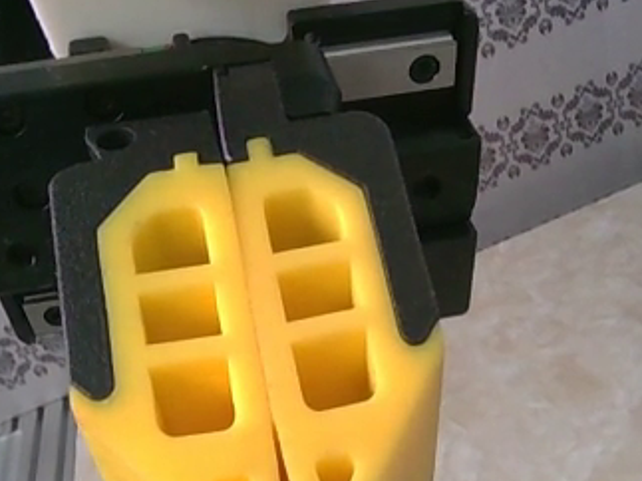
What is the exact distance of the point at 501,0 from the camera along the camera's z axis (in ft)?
2.453

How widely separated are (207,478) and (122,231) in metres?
0.039

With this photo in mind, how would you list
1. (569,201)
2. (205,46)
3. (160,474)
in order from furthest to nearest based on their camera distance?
(569,201)
(205,46)
(160,474)

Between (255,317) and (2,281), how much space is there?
0.221ft

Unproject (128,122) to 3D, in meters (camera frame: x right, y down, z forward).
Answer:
(-0.032, -0.020, 0.133)

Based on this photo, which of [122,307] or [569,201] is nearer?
[122,307]

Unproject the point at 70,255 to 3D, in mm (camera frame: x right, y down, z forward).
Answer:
(-36, 2, 112)

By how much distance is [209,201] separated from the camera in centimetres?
11.7

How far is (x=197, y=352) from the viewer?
0.104 m

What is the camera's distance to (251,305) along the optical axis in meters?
0.108

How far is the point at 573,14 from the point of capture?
77.5 centimetres

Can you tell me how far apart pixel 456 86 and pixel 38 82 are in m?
0.078

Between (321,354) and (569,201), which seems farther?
(569,201)

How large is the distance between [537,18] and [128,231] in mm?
724

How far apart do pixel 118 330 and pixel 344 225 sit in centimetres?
3.6

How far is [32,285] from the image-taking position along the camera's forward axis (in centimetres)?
15.3

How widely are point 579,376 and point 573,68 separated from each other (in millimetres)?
339

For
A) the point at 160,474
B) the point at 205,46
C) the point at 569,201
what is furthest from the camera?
the point at 569,201

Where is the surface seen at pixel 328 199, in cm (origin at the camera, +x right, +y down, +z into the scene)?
(0.1, -0.6, 11.8)

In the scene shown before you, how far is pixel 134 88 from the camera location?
13.2 cm

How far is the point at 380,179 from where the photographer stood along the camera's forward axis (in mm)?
121

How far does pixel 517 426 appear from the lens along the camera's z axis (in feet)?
1.915

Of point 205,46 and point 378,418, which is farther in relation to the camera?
point 205,46
